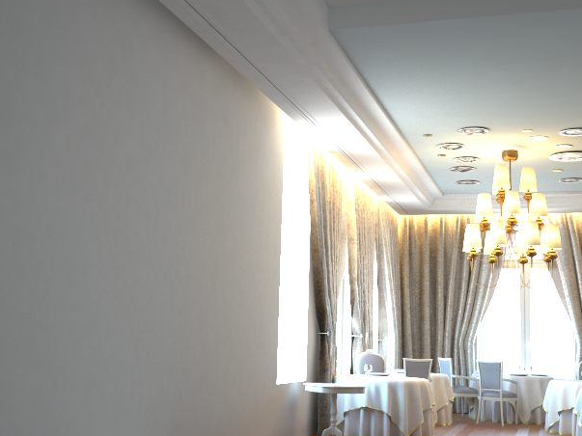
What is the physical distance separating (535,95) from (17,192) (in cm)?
694

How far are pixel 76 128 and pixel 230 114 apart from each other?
10.6 ft

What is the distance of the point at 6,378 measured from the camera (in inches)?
209

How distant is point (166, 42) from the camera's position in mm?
7680

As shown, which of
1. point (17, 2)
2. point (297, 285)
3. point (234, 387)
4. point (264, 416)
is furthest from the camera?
point (297, 285)

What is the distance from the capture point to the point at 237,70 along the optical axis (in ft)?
29.0

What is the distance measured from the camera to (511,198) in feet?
41.1

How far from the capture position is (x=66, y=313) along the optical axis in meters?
6.00

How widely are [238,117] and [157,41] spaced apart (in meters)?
2.12

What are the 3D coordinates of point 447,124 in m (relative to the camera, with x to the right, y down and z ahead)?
(2.14, -1.28, 11.85)

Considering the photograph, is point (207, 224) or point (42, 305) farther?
point (207, 224)

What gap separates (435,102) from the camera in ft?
35.4

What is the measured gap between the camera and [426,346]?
17795 mm

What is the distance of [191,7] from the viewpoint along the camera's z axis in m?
7.17

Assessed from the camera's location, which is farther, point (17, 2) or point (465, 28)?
point (465, 28)

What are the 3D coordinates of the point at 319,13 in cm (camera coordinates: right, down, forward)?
(27, -192, 806)

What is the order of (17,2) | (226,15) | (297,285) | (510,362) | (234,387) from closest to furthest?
(17,2) → (226,15) → (234,387) → (297,285) → (510,362)

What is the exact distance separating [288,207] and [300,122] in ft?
6.17

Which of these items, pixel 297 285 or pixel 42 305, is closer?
pixel 42 305

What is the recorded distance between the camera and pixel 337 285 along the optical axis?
13.0 metres

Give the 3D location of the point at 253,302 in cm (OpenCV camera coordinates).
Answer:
(-44, 98, 990)

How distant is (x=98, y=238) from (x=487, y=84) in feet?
17.7

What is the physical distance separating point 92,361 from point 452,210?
12.3 m
